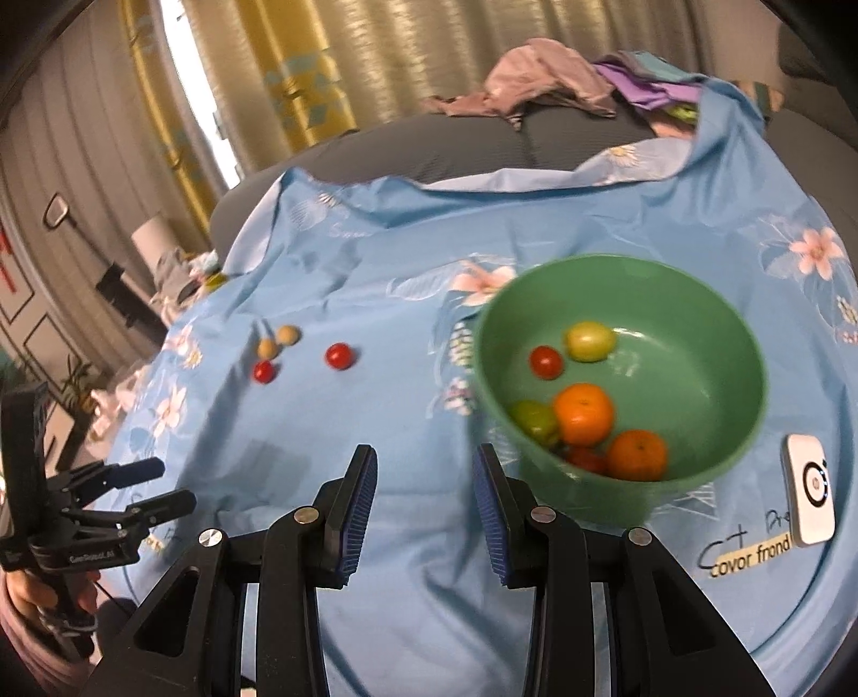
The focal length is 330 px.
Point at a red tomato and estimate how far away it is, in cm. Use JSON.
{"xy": [546, 364], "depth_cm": 25.5}
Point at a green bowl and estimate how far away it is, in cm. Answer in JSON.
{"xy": [683, 373], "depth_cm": 21.4}
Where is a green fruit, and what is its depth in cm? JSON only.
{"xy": [537, 420], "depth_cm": 19.3}
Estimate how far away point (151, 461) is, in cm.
19.9
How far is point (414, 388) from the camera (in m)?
0.300
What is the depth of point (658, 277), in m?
0.218
